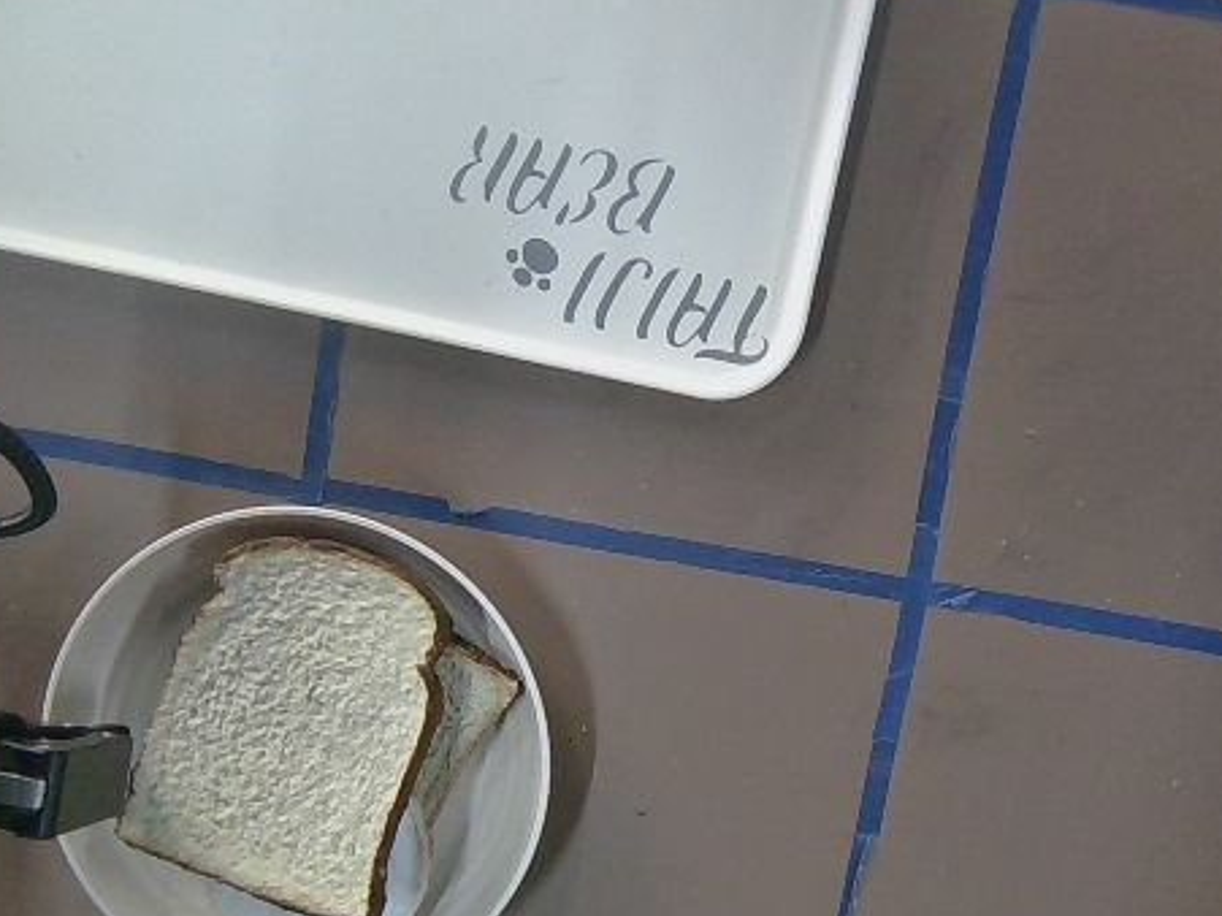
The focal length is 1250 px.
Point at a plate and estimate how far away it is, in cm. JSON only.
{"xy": [117, 651], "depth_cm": 49.8}
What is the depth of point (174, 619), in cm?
50.6
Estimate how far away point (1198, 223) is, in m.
0.48
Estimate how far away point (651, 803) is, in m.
0.51
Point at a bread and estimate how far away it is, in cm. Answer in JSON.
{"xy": [293, 727], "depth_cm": 47.9}
